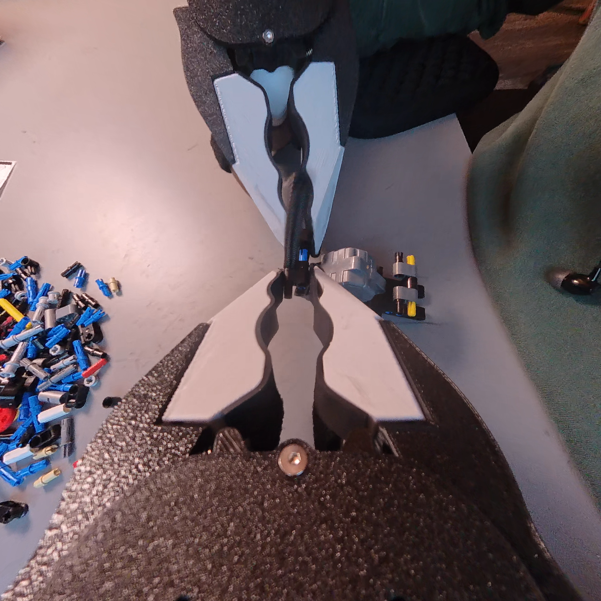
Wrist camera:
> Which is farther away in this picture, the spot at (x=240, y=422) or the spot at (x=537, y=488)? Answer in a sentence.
The spot at (x=537, y=488) is further.
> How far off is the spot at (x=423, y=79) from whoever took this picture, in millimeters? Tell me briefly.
242 mm or so.
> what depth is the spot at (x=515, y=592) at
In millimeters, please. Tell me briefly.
37 mm or so.
